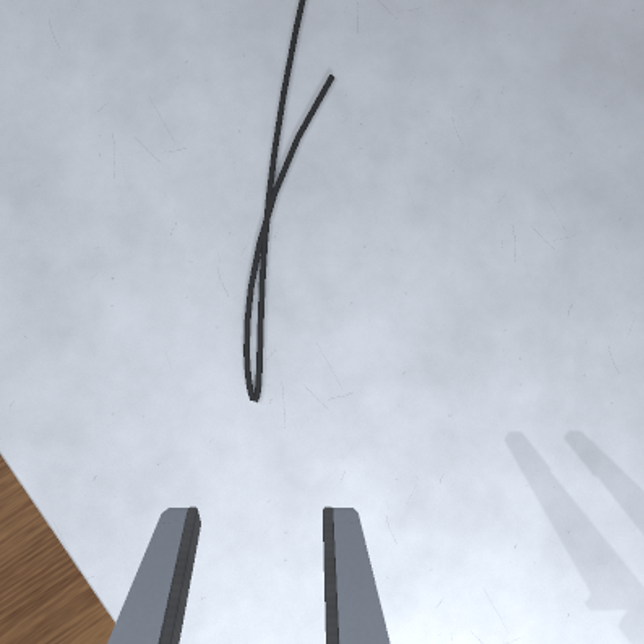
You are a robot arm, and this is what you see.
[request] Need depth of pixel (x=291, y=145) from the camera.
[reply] 34.8 cm
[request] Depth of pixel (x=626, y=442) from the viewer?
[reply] 36.0 cm
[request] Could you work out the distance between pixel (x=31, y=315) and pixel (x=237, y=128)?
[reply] 18.8 cm
